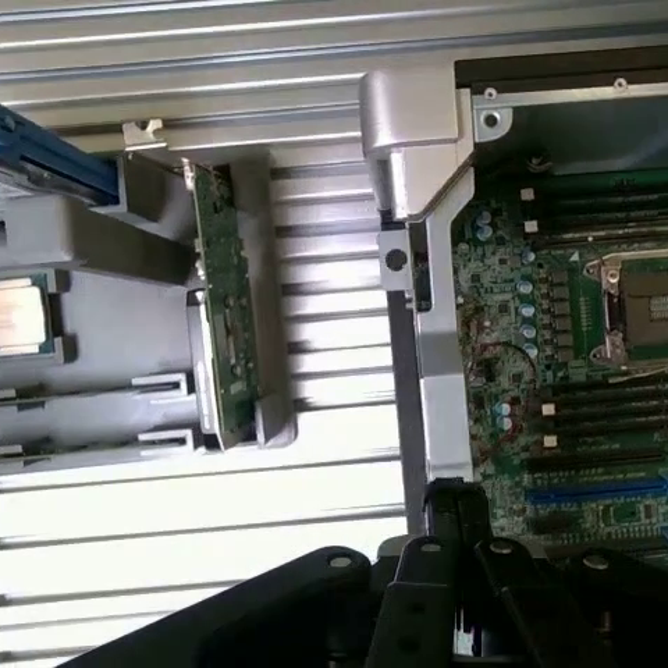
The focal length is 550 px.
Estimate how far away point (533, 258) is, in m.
0.358
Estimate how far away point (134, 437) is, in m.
0.366
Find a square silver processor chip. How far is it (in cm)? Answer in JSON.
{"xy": [13, 316], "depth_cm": 35.2}
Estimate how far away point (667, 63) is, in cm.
20.8
